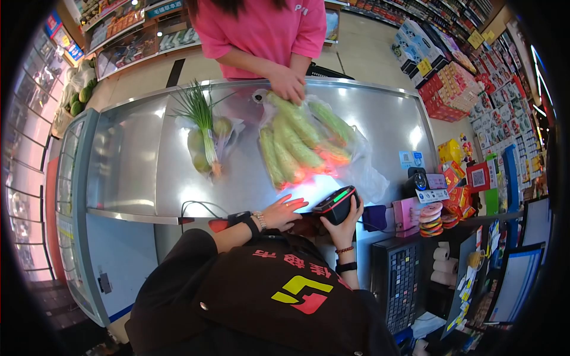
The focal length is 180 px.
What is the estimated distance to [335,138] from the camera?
582 millimetres

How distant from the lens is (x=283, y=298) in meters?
0.20

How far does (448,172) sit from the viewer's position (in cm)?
59.4

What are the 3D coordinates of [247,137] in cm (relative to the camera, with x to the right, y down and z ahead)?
(-12.5, -10.7, 63.2)

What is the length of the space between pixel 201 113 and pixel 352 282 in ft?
2.28

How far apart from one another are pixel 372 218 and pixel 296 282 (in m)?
0.44

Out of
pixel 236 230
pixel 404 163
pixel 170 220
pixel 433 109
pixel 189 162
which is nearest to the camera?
pixel 236 230

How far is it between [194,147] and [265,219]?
1.029 ft

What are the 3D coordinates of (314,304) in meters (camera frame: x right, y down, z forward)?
(0.045, 0.197, 0.207)

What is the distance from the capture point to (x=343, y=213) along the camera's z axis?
0.48m

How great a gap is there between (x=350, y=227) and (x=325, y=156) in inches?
8.69

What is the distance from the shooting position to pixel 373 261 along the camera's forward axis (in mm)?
538

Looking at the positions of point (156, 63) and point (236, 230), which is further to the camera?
point (156, 63)

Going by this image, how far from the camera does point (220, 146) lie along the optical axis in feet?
1.87

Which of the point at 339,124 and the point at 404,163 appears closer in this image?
the point at 339,124

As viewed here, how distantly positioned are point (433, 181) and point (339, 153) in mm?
445

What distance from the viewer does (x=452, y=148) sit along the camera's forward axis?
0.63 m

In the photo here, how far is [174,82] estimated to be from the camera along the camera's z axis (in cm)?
157.1

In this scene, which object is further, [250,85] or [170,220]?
[250,85]

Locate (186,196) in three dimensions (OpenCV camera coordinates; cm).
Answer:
(-33.4, 9.9, 56.0)

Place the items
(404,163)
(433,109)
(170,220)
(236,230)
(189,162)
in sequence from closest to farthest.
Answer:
(236,230), (170,220), (189,162), (404,163), (433,109)

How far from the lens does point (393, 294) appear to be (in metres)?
0.41

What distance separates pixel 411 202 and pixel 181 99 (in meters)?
0.99
